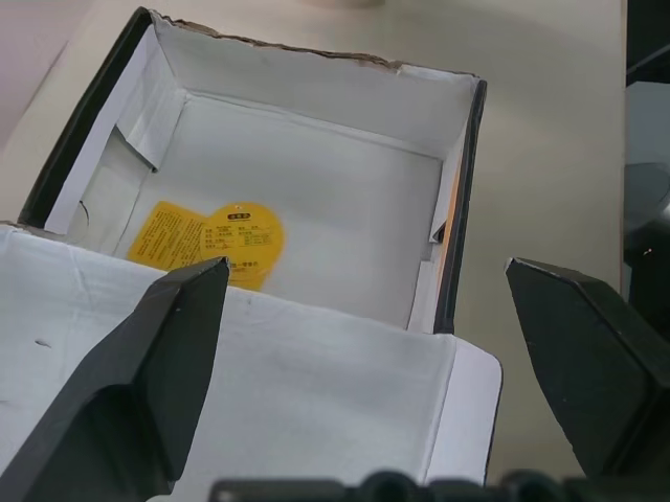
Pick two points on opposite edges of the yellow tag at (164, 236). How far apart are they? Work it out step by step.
Physical span ≈ 3.5 cm
Edges: (142, 229), (199, 247)
Span in pixels = √((199 - 142)² + (247 - 229)²) = 60 px
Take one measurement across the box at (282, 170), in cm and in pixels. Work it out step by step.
Physical span ≈ 17.9 cm
Edges: (65, 127), (467, 207)
Span in pixels = √((467 - 65)² + (207 - 127)²) = 410 px
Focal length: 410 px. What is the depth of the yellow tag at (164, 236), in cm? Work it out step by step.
Distance = focal length · physical span / span in pixels = 410 · 3.5 / 60 = 23.9 cm
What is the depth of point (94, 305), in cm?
15.7
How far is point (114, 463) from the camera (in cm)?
6.0
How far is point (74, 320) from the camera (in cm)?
15.9
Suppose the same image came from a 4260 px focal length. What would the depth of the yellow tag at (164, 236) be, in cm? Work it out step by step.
Distance = focal length · physical span / span in pixels = 4260 · 3.5 / 60 = 248.5 cm
